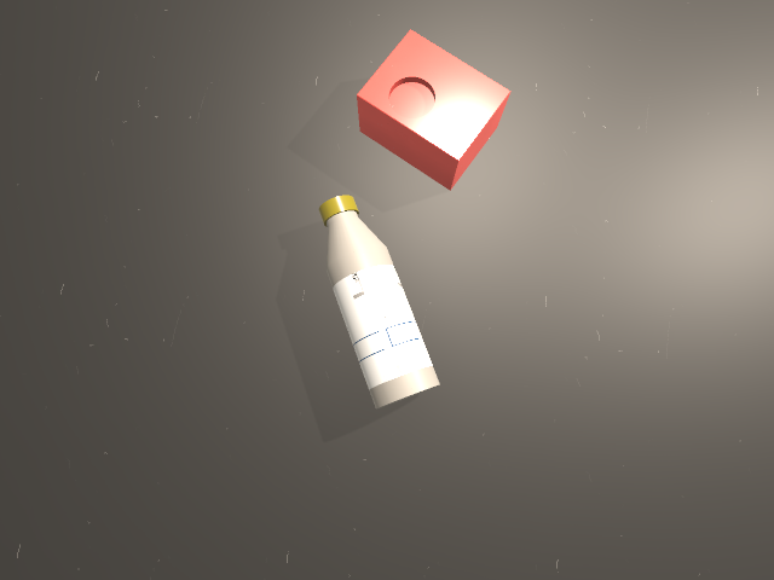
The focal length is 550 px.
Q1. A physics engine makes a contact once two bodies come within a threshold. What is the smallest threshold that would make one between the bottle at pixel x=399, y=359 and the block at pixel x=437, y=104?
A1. 6.3 cm

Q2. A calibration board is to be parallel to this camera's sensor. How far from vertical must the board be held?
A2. 77 degrees

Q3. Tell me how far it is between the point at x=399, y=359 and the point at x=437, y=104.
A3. 20.2 cm

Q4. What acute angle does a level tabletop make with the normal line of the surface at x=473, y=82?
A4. 90 degrees

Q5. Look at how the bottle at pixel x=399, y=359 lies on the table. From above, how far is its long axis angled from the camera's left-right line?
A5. 70 degrees

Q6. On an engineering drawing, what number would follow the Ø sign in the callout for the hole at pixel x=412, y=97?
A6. 3.7 cm

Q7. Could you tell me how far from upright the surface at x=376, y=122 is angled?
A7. 0 degrees

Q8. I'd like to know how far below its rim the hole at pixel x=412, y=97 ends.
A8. 0.7 cm

